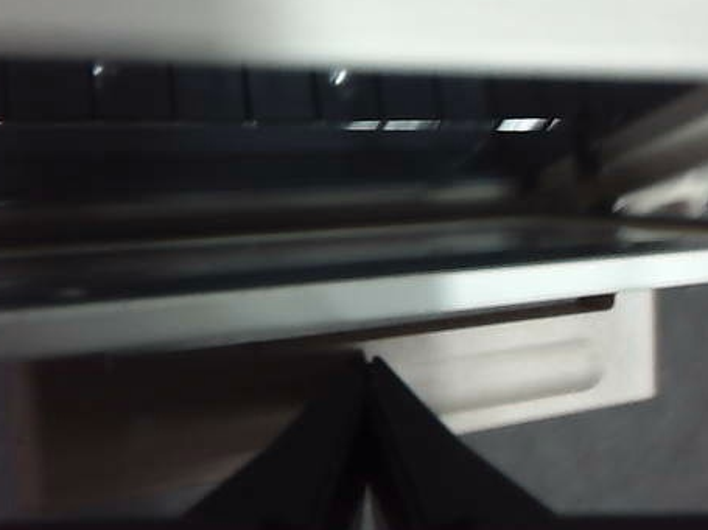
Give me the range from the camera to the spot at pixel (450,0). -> About 0.116 m.
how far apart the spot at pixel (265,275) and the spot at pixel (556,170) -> ~0.167 m
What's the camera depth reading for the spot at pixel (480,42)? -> Its depth is about 0.119 m.
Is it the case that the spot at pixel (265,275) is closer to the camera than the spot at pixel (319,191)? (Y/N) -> Y.
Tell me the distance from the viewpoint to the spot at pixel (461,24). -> Its depth is about 0.117 m.
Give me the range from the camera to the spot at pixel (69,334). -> The depth is 0.104 m.
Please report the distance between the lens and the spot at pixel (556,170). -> The depth is 0.258 m.
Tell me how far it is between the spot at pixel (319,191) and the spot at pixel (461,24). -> About 0.141 m apart.
